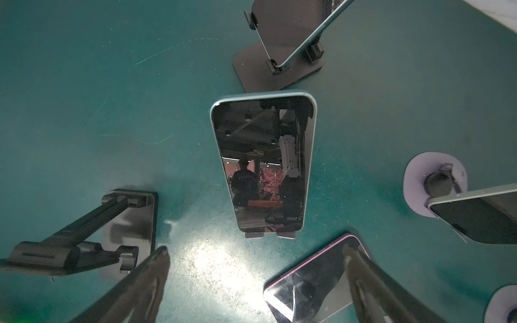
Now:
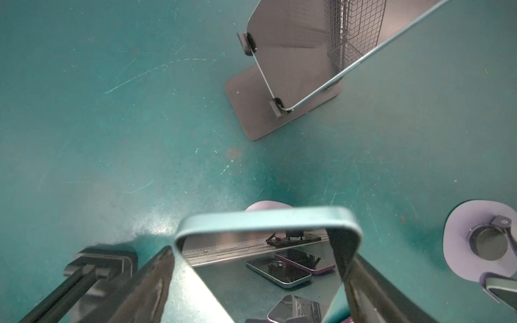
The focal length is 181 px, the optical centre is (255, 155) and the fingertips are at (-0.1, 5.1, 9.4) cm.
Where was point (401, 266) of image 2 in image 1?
[370, 204]
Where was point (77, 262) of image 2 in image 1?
[111, 195]
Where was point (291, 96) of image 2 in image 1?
[283, 57]
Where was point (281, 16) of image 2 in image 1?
out of view
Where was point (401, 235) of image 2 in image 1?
[370, 179]
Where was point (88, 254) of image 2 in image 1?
[119, 191]
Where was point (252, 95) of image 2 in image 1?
[254, 66]
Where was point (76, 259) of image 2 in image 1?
[110, 193]
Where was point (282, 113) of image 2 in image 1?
[275, 69]
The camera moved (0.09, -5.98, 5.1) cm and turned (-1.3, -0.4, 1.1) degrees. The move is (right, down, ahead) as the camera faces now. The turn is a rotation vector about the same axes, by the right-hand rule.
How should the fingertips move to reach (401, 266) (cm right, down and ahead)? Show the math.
In image 1: (370, 204)
Lens distortion: small
With the camera's turn undone = (370, 204) rotated by (1.3, 0.4, -1.1) degrees = (372, 198)
Shift in y = 198 - 266 = -68 px
Pixels from centre = 198 - 155 = 43 px
Depth = (focal length * move down - pixels from centre * move ahead) / shift = (181 * (-5.98) - 43 * 5.1) / (-68) = (-1082.38 - 219.3) / (-68) = -1301.68 / (-68) = 19.1 cm
Right of the camera ~ 15.5 cm
Down from the camera ~ 11.0 cm
Offset = (right, down, depth) - fingertips = (15.5, 11.0, 19.1) - (-0.1, 5.1, 9.4) = (15.6, 5.9, 9.7) cm
Between the fingers? no
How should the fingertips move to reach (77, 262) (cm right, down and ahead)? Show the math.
In image 1: (111, 195)
Lens distortion: small
With the camera's turn undone = (111, 195) rotated by (1.3, 0.4, -1.1) degrees = (114, 193)
Shift in y = 193 - 262 = -69 px
Pixels from centre = 193 - 155 = 38 px
Depth = (focal length * move down - pixels from centre * move ahead) / shift = (181 * (-5.98) - 38 * 5.1) / (-69) = (-1082.38 - 193.8) / (-69) = -1276.18 / (-69) = 18.5 cm
Right of the camera ~ -18.2 cm
Down from the camera ~ 10.3 cm
Offset = (right, down, depth) - fingertips = (-18.2, 10.3, 18.5) - (-0.1, 5.1, 9.4) = (-18.1, 5.2, 9.1) cm
Between the fingers? no
